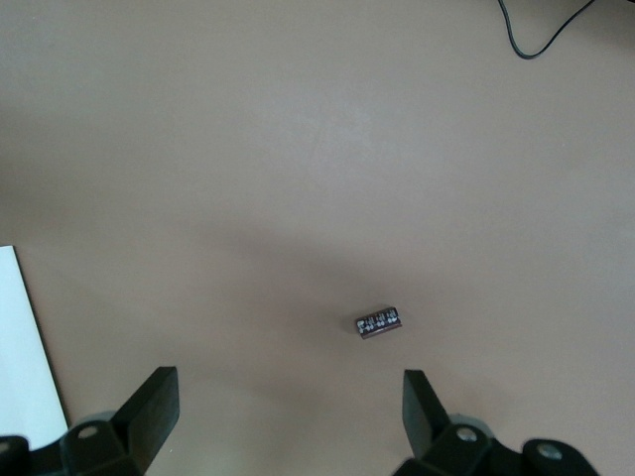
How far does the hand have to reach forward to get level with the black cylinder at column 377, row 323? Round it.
about 39 cm
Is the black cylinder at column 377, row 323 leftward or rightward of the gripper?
right
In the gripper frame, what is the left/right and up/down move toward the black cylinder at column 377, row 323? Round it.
right by 10 cm, then down by 11 cm
